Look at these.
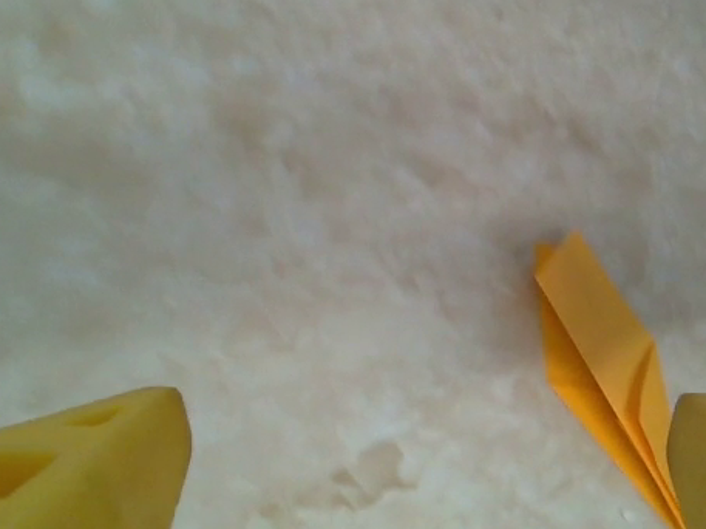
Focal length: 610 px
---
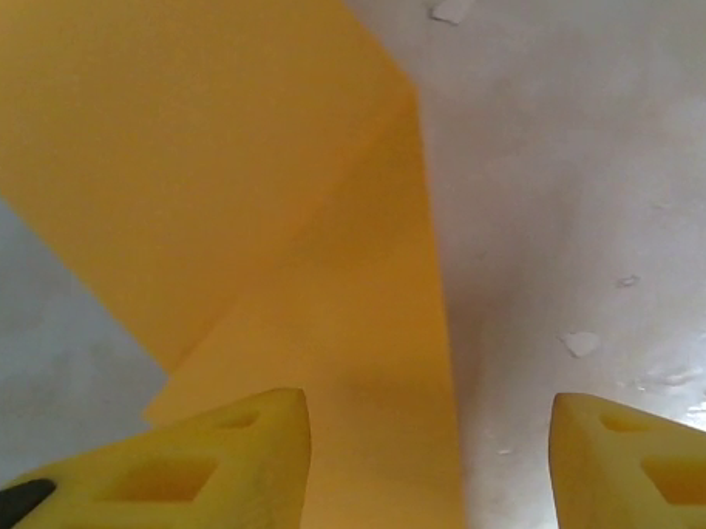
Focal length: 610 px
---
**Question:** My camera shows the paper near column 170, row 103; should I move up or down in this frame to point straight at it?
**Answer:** up

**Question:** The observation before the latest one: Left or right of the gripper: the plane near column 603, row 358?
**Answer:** right

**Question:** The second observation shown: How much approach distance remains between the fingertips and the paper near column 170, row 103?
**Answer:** 7.5 cm

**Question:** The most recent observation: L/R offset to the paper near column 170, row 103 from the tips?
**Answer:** left: 6.4 cm

